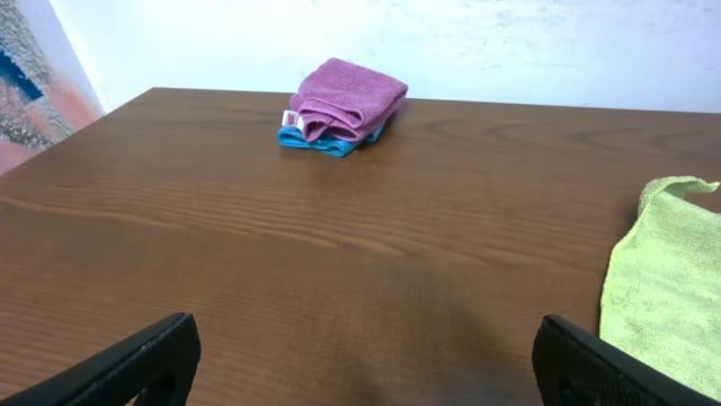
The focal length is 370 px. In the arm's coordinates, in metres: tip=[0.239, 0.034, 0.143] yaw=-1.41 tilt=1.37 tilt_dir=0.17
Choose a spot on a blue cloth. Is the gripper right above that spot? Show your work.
Blue cloth: pixel (331, 146)
Where the gripper would land: below the image
Gap right in the image ~ -0.044 m
Gap up in the image ~ 0.356 m
Image right, in the arm's axes = (cos(yaw), sin(yaw)) = (cos(-1.41), sin(-1.41)) = (0.160, -0.987)
Image up, in the arm's axes = (-sin(yaw), cos(yaw)) = (0.987, 0.160)
Move = gap right * image right + gap up * image up = -0.044 * (0.160, -0.987) + 0.356 * (0.987, 0.160) = (0.344, 0.100) m
Target = tip + move = (0.239, 0.034) + (0.344, 0.100) = (0.583, 0.134) m
Length of the move = sqrt(0.344**2 + 0.100**2) = 0.358 m
Lined up (within 0.02 m)? 0.358 >= 0.02, so no
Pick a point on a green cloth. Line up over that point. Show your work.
Green cloth: pixel (661, 287)
Where the gripper would land: below the image
Gap right in the image ~ 0.236 m
Gap up in the image ~ 0.135 m
Image right, in the arm's axes = (cos(yaw), sin(yaw)) = (cos(-1.41), sin(-1.41)) = (0.160, -0.987)
Image up, in the arm's axes = (-sin(yaw), cos(yaw)) = (0.987, 0.160)
Move = gap right * image right + gap up * image up = 0.236 * (0.160, -0.987) + 0.135 * (0.987, 0.160) = (0.171, -0.211) m
Target = tip + move = (0.239, 0.034) + (0.171, -0.211) = (0.410, -0.177) m
Length of the move = sqrt(0.171**2 + (-0.211)**2) = 0.272 m
Lined up before moving (within 0.02 m)? 0.272 >= 0.02, so no
